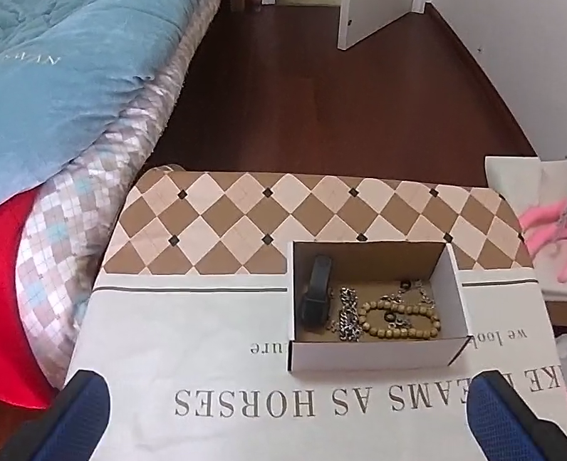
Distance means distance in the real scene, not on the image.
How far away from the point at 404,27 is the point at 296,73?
831 millimetres

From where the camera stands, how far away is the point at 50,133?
538 millimetres

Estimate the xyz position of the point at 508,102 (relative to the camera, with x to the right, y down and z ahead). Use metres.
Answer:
(0.857, -0.496, 1.463)

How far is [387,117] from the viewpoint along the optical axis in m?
1.531

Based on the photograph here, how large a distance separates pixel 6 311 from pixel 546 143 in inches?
57.77

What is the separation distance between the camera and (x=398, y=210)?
596mm

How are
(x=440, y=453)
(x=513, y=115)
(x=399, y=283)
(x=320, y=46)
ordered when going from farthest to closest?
(x=320, y=46) → (x=513, y=115) → (x=399, y=283) → (x=440, y=453)

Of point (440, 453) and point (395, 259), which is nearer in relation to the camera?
point (440, 453)

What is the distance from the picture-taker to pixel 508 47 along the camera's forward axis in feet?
4.612

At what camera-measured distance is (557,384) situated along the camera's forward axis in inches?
16.51

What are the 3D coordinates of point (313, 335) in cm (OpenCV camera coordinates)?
(3.2, 11.4, 46.9)

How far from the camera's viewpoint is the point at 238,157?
1.366 m

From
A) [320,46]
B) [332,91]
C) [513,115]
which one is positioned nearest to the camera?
[513,115]

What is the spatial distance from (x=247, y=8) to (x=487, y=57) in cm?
132.3

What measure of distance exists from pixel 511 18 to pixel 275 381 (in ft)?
5.164

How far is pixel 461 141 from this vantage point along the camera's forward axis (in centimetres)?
145.7

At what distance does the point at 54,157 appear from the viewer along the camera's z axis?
0.557 meters

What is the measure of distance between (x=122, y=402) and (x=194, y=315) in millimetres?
130

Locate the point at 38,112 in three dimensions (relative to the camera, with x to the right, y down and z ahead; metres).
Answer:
(-0.339, -0.166, 0.525)

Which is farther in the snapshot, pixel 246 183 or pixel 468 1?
pixel 468 1

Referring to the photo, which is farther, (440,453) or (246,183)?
(246,183)

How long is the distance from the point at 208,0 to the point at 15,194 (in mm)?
953

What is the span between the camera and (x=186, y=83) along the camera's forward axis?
5.465ft
